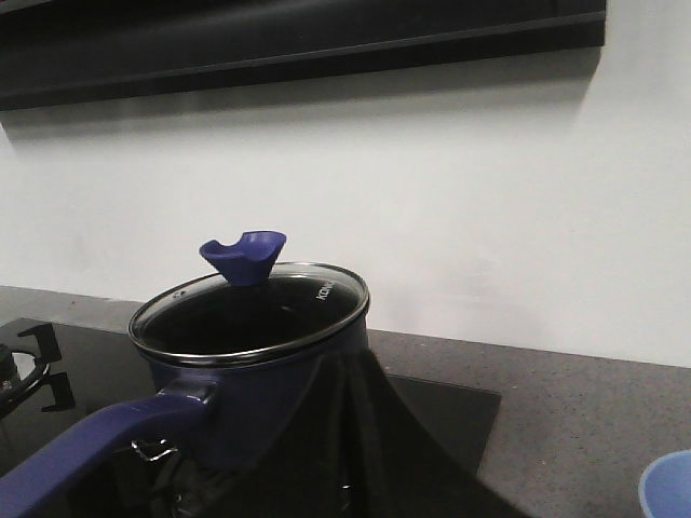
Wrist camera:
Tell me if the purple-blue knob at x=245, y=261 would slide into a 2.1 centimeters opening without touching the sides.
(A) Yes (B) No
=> B
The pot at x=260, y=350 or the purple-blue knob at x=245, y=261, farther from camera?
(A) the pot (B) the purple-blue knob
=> B
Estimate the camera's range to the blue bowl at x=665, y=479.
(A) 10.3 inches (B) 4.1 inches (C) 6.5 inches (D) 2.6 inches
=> A
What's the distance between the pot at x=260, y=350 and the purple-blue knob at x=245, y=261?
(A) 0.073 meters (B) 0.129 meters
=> A
